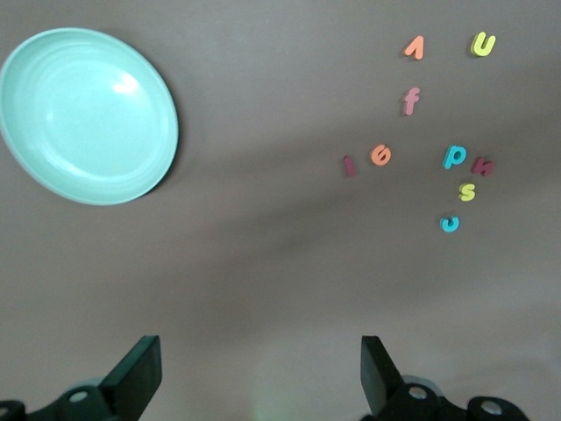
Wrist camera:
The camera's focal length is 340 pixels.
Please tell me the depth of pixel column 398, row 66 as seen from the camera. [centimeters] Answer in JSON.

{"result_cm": 41.6}

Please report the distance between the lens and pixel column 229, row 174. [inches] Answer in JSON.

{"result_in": 17.6}

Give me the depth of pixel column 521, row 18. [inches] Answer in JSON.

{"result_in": 16.0}

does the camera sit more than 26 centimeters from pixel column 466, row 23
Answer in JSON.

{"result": true}

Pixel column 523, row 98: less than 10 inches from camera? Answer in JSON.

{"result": false}

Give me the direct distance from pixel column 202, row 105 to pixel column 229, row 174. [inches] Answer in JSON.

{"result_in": 3.6}

